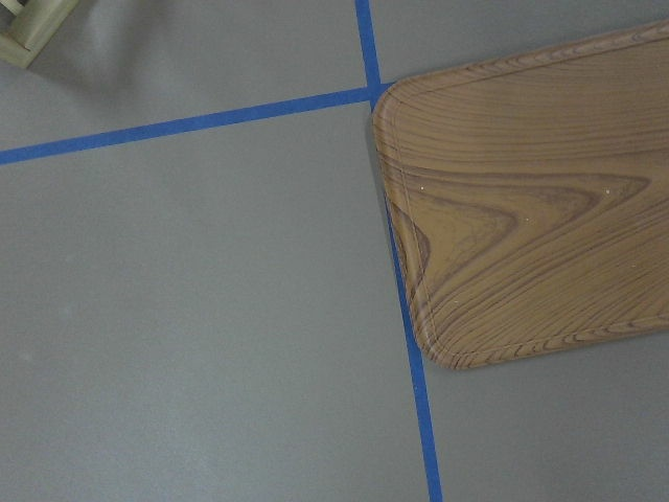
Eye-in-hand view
> Depth to the surface at (14, 155), please.
The camera is 368 mm from the surface at (14, 155).
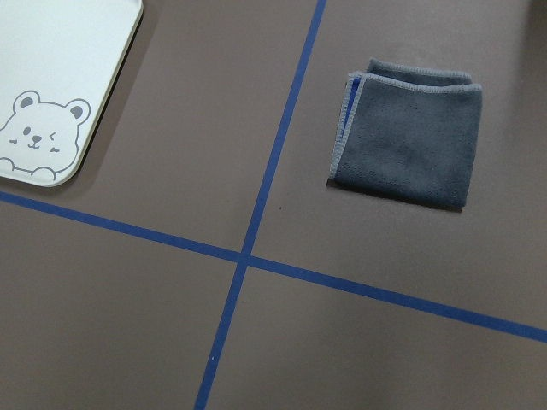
> Depth to the surface at (197, 383), please.
The camera is 352 mm from the surface at (197, 383).
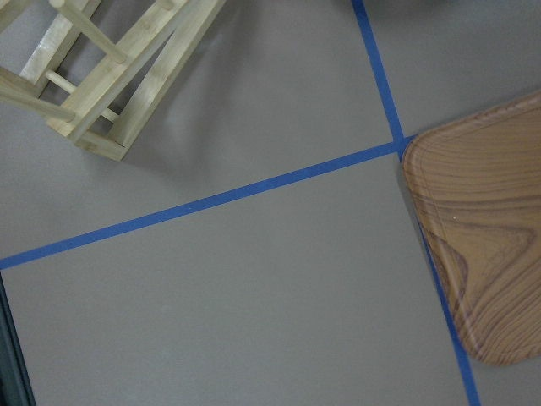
> Depth to the surface at (65, 274), please.
The camera is 373 mm from the surface at (65, 274).
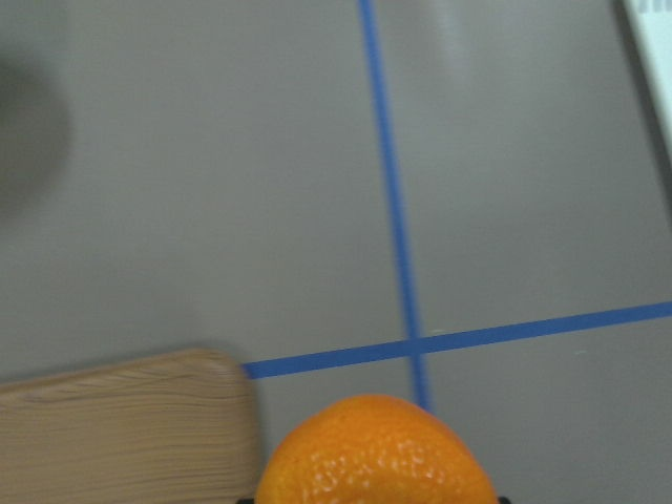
> Depth to the surface at (571, 482), please.
The camera is 306 mm from the surface at (571, 482).
